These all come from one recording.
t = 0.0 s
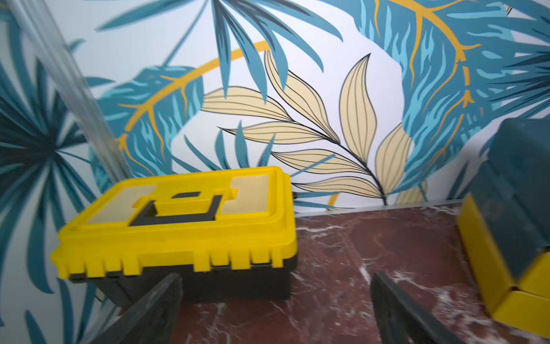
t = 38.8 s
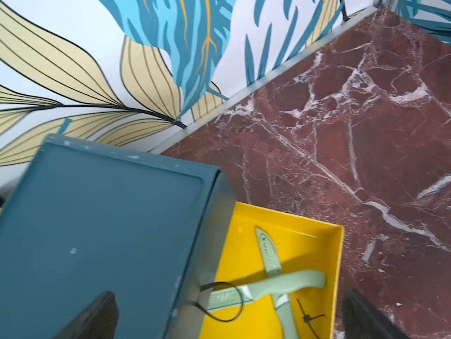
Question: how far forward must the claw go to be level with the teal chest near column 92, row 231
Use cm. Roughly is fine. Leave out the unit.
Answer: 10

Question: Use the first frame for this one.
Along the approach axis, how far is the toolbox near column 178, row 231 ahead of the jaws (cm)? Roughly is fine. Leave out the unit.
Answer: 13

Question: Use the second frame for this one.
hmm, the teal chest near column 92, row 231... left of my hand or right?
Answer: left

